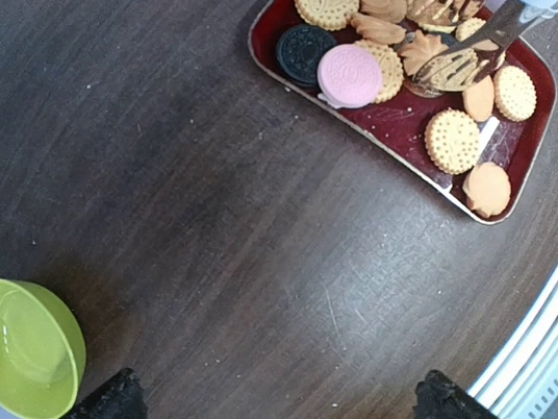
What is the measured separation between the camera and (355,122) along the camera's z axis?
0.241 metres

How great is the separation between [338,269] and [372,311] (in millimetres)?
43

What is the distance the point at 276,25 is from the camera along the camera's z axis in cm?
22.9

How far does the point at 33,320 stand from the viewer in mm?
223

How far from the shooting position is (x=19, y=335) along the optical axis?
0.220 meters

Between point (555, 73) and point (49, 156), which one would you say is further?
point (555, 73)

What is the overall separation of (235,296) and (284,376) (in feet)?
0.246

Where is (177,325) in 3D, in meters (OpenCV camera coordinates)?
(-0.075, 0.086, 0.242)

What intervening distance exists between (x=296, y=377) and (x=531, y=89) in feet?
1.023

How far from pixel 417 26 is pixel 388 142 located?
0.102 metres

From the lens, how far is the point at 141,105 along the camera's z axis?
23.5 centimetres

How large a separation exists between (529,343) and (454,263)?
0.133 m

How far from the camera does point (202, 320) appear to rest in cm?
24.3

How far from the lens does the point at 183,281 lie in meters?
0.241

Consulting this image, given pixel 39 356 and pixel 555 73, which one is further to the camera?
pixel 555 73

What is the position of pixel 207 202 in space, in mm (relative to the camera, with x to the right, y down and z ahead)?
(-50, -5, 240)

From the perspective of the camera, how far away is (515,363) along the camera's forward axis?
261mm

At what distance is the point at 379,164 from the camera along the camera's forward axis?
24.6 cm

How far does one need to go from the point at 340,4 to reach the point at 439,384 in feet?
0.806

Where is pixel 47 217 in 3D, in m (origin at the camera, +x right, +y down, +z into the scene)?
(-0.181, 0.006, 0.233)
